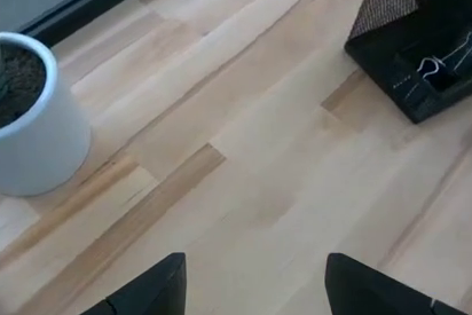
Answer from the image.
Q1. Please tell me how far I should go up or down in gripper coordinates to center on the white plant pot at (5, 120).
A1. Go 2.6 centimetres up.

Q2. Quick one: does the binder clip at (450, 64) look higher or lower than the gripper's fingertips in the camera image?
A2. In the camera image, the binder clip at (450, 64) appears higher than the gripper's fingertips.

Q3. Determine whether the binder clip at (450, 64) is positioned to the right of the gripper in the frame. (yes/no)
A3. Yes

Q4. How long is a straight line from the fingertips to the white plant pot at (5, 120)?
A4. 20.4 centimetres, roughly.

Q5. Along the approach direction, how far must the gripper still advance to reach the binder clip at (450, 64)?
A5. Estimated 22.7 centimetres.

